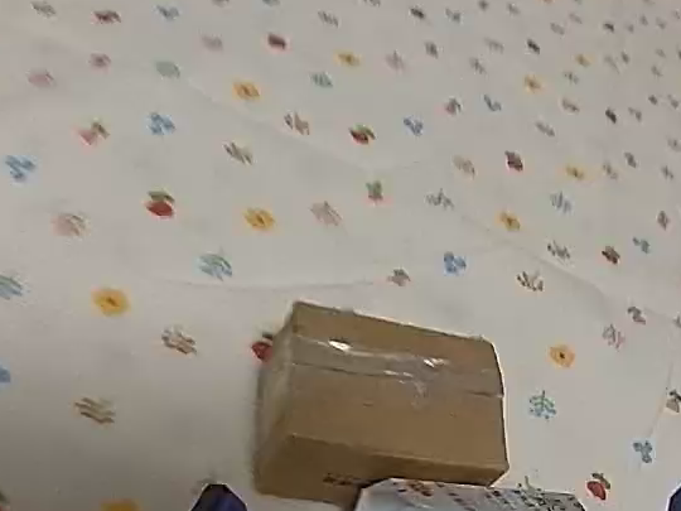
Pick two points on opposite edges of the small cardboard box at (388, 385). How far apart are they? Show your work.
True span ≈ 3.3 cm
Opposite edges: (375, 481), (397, 324)
Span in the image = sqrt((397 - 375)^2 + (481 - 324)^2) = 159 px
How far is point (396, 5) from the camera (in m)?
0.293
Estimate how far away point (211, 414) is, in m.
0.158
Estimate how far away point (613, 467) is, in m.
0.201
